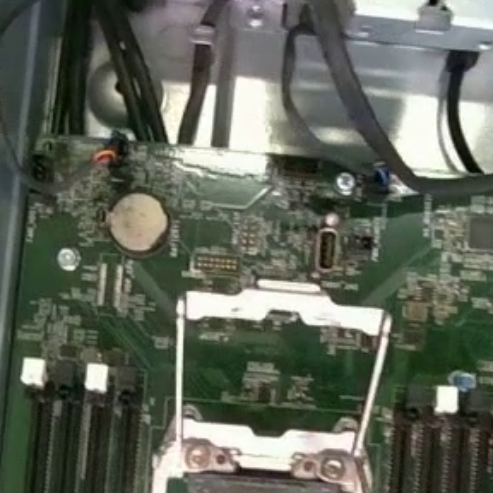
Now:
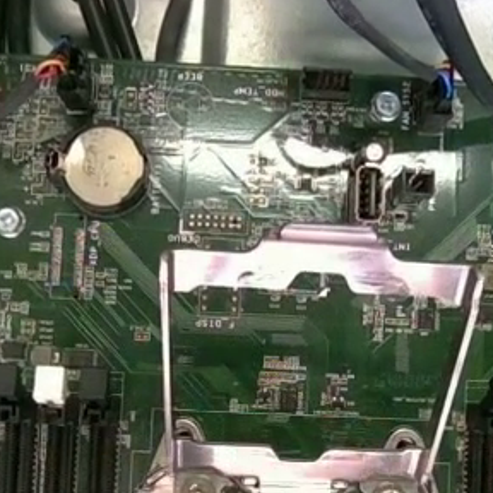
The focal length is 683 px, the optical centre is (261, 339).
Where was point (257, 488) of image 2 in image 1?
[239, 457]
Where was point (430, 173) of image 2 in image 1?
[372, 236]
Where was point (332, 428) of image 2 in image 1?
[295, 416]
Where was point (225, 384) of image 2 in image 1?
[218, 381]
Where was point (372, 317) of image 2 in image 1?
[327, 337]
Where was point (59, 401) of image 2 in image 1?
[102, 389]
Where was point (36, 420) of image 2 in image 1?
[84, 401]
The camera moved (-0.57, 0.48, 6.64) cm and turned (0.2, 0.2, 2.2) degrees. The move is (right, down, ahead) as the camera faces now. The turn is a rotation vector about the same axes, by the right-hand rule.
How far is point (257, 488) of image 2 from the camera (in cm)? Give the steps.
Same point in image 1: (239, 457)
Lens distortion: small
Without the rotation = (239, 457) rotated by (-0.2, -0.2, -2.2) degrees = (241, 460)
Shift in y = 460 - 488 = -28 px
Pixels from centre = 460 - 339 = 121 px
Depth = (focal length × move down - pixels from centre × move ahead) / shift = (683 × 0.48 - 121 × 6.64) / (-28) = (327.84 - 803.44) / (-28) = -475.6 / (-28) = 17.0 cm
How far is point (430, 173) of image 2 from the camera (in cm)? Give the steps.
Same point in image 1: (372, 236)
Lens distortion: small
Without the rotation = (372, 236) rotated by (-0.2, -0.2, -2.2) degrees = (366, 234)
Shift in x = 366 - 430 = -64 px
Pixels from centre = 366 - 261 = 105 px
Depth = (focal length × move right - pixels from centre × move ahead) / shift = (683 × (-0.57) - 105 × 6.64) / (-64) = (-389.31 - 697.2) / (-64) = -1086.51 / (-64) = 17.0 cm
